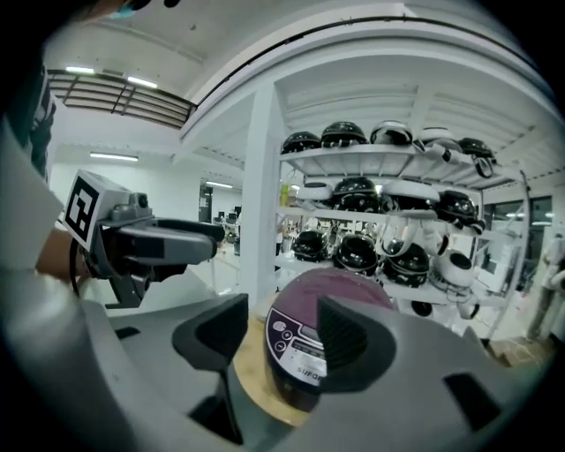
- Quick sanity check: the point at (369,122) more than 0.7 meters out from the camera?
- yes
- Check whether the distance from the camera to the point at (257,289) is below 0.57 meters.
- no
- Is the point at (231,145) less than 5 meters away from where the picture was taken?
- yes
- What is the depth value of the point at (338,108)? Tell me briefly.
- Seen from the camera, the point at (338,108) lies at a depth of 1.35 meters.
